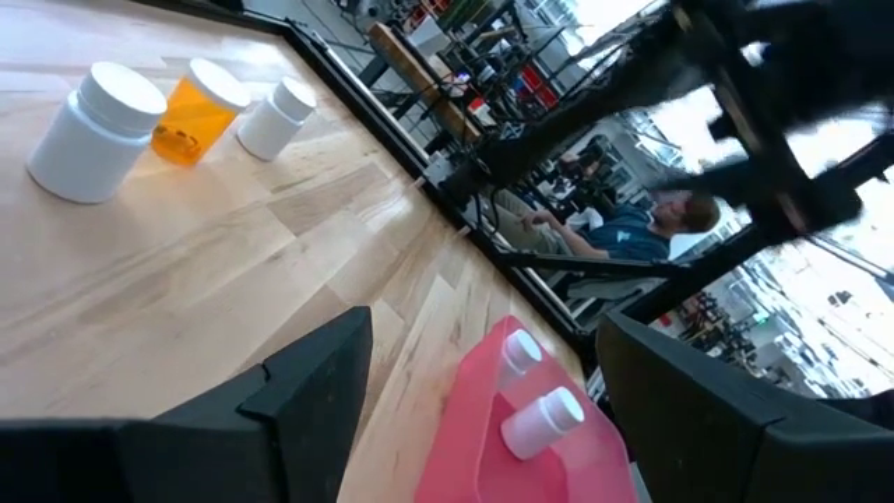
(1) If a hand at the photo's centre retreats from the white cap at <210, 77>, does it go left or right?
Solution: right
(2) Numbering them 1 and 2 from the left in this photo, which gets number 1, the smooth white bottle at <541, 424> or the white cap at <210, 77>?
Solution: the white cap
